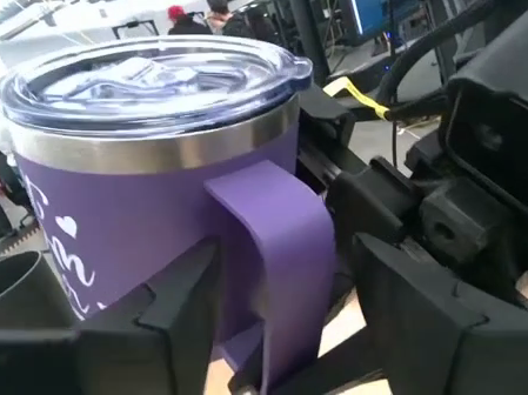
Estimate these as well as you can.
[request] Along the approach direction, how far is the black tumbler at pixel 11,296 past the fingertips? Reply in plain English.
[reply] Looks like 85 millimetres.
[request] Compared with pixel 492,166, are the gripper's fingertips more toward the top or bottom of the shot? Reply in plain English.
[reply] The gripper's fingertips are closer to the bottom edge than pixel 492,166.
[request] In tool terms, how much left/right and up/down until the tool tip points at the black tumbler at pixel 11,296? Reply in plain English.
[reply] Jog 149 millimetres left and 78 millimetres down.
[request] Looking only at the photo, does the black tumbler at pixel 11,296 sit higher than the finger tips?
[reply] No.
